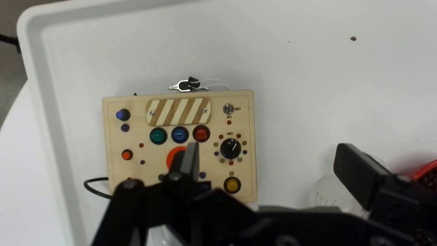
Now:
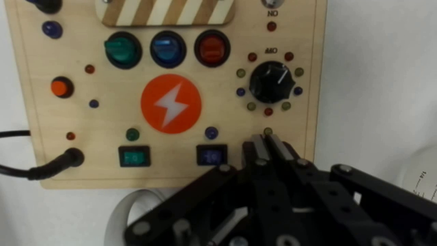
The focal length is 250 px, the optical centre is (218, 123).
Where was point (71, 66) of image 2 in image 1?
[132, 144]
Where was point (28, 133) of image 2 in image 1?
[107, 178]
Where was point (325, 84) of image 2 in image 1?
[262, 146]
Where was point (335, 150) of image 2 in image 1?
[272, 182]
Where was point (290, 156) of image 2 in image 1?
on the gripper
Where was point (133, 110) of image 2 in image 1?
[162, 165]
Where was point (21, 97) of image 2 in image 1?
[100, 159]
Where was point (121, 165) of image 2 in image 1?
hidden
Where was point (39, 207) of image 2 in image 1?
hidden
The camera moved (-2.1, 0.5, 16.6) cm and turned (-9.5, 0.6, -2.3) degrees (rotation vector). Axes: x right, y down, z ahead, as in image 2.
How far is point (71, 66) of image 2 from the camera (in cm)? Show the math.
Same point in image 1: (132, 144)
Lens distortion: small
With the camera's turn undone = (132, 144) rotated by (9.5, -0.6, 2.3) degrees = (129, 99)
Parallax in x = 129 - 71 = 58 px
Pixels from centre = 129 - 218 = -89 px
Depth = (focal length · move right - pixels from centre · move ahead) / parallax = (250 · (-2.1) - (-89) · 16.6) / 58 = (-525 - (-1477.4)) / 58 = 952.4 / 58 = 16.4 cm
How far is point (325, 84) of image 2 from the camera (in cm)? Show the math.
Same point in image 1: (262, 146)
Lens distortion: small
With the camera's turn undone = (262, 146) rotated by (9.5, -0.6, 2.3) degrees = (259, 106)
Parallax in x = 259 - 325 = -66 px
Pixels from centre = 259 - 218 = 41 px
Depth = (focal length · move right - pixels from centre · move ahead) / parallax = (250 · (-2.1) - 41 · 16.6) / (-66) = (-525 - 680.6) / (-66) = -1205.6 / (-66) = 18.3 cm
